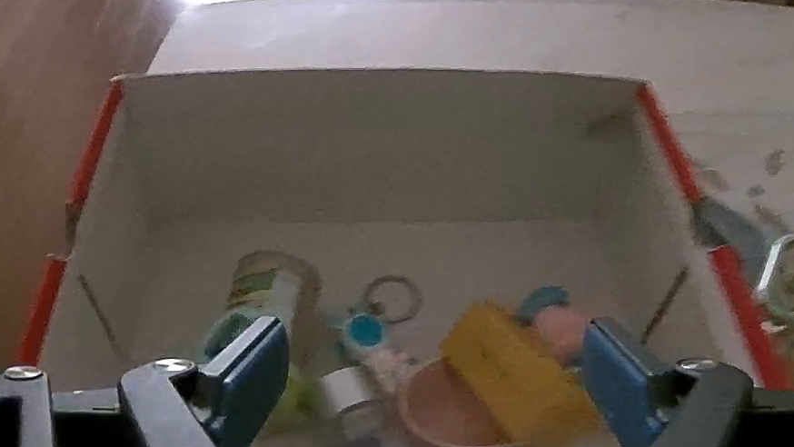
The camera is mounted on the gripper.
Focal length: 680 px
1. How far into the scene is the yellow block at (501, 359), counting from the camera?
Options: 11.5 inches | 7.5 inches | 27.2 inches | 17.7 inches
11.5 inches
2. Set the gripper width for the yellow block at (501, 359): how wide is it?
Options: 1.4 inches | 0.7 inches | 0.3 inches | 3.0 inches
1.4 inches
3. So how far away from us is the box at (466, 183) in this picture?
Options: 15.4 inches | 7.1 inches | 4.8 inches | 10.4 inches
15.4 inches
